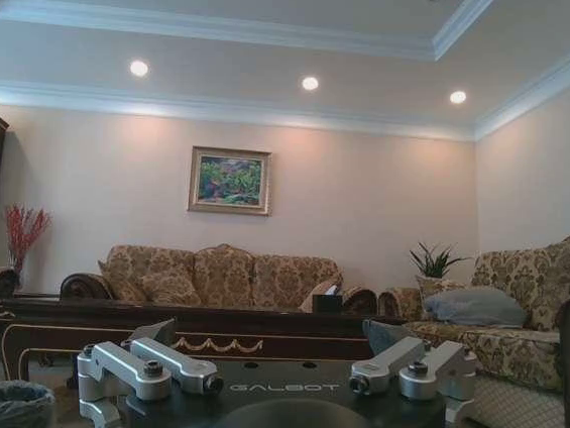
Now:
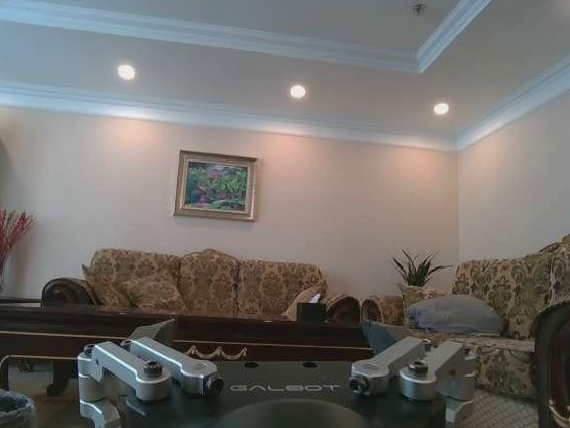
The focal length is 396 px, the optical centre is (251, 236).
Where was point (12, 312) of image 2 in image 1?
[31, 306]
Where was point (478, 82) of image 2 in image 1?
[497, 68]
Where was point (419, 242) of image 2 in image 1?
[436, 234]
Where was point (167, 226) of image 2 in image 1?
[182, 222]
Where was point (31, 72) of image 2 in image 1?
[46, 71]
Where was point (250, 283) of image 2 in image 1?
[265, 277]
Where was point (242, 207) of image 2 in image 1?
[256, 201]
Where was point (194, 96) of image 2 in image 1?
[206, 91]
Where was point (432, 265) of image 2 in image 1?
[450, 258]
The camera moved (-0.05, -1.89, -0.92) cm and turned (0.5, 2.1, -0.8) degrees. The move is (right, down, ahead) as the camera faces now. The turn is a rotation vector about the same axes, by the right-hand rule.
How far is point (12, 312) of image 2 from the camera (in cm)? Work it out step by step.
Match in image 1: (31, 306)
Lens distortion: small
Without the rotation = (31, 306) rotated by (-0.5, -2.1, 0.8) degrees = (10, 308)
Shift in y = 308 - 312 = -4 px, too small to triangulate
Depth: about 146.4 cm
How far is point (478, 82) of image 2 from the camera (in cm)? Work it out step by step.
Match in image 1: (497, 68)
Lens distortion: small
Without the rotation = (497, 68) rotated by (-0.5, -2.1, 0.8) degrees = (479, 79)
Shift in y = 79 - 82 = -3 px, too small to triangulate
Depth: about 315.8 cm
